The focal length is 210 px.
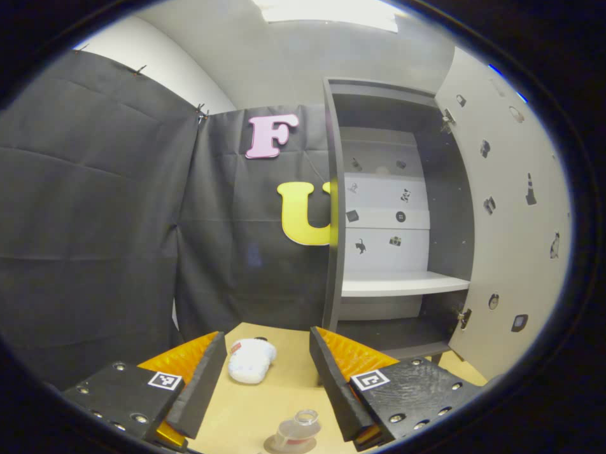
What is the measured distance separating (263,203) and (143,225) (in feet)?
2.112

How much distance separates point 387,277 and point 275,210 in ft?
2.138

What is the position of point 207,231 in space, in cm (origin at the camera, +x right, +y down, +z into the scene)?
(-51.4, 2.8, 100.9)

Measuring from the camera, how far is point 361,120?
0.726 metres

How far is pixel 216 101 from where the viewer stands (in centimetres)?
207.2

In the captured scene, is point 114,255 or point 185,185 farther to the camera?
point 185,185

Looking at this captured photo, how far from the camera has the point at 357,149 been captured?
0.796 m

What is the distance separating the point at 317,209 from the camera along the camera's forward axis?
3.257 ft

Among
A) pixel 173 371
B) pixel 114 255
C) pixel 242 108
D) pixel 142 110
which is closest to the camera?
pixel 173 371

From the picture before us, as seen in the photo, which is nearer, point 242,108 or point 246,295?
point 246,295

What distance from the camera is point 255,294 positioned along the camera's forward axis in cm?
96.4

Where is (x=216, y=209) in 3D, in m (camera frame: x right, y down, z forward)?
(-0.471, -0.112, 1.033)

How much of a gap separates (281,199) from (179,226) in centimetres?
61.1

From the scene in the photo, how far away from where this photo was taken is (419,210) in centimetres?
73.2

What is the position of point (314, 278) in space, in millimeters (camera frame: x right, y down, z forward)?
(62, 276, 944)

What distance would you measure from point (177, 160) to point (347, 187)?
101.9cm

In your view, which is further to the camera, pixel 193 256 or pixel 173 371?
pixel 193 256

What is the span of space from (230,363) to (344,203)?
1.957 feet

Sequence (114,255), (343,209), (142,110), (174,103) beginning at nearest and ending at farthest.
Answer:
(343,209) < (114,255) < (142,110) < (174,103)

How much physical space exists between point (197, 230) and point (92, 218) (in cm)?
58.7

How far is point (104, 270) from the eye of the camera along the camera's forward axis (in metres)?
0.529

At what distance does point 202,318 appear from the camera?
958 millimetres

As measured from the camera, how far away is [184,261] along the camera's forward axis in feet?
3.194
